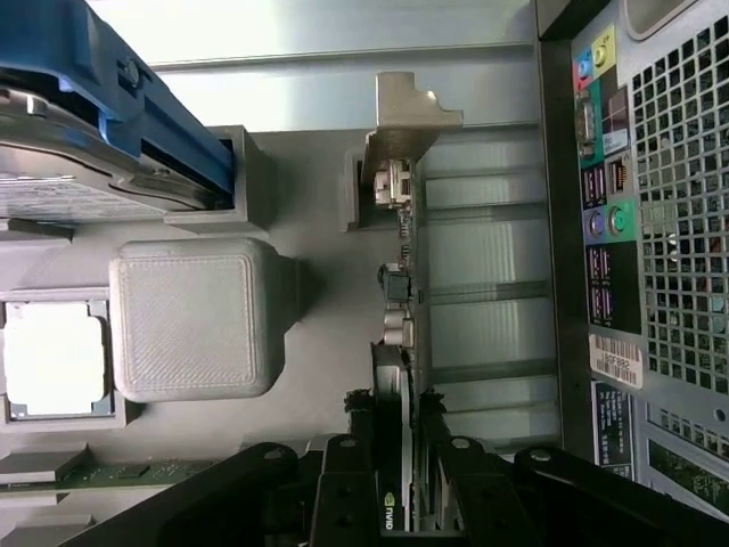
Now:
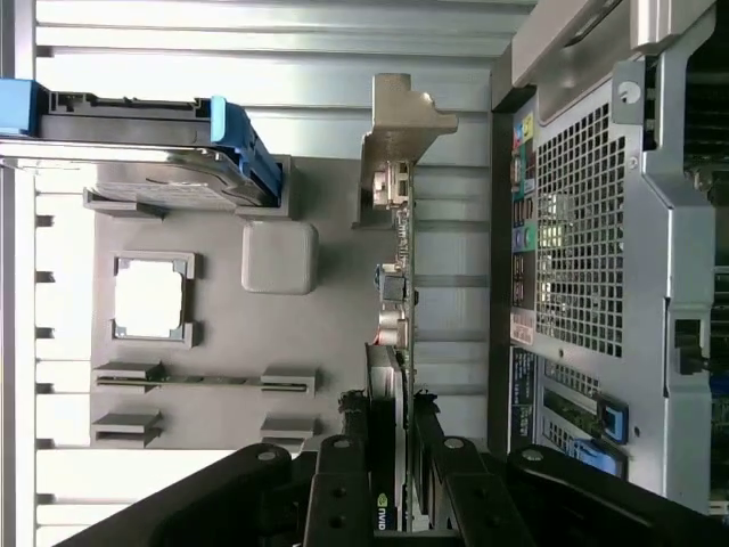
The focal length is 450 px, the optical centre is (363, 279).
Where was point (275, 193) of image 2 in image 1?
[223, 187]
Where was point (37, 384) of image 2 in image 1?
out of view
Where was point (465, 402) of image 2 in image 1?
hidden
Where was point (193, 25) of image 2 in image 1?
out of view
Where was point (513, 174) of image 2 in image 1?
[581, 129]
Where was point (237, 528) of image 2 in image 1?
on the gripper
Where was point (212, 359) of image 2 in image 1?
[161, 436]
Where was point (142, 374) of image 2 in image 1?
[51, 475]
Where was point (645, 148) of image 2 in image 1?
out of view
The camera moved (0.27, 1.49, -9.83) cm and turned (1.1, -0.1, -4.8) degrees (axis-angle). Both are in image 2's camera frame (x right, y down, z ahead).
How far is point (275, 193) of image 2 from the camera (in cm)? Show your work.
Same point in image 1: (223, 187)
Lens distortion: small
Corrected for the turn = (223, 187) rotated by (-1.1, 0.1, 4.8) degrees = (232, 185)
Parallax in x = 232 - 275 = -43 px
Pixels from centre = 232 - 363 = -131 px
Depth = (focal length * move right - pixels from centre * move ahead) / parallax = (450 * 0.27 - (-131) * (-9.83)) / (-43) = (121.5 - 1287.73) / (-43) = -1166.23 / (-43) = 27.1 cm
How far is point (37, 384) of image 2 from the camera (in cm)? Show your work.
Same point in image 1: out of view, so can't triangulate
Depth by eye ≈ 32.2 cm
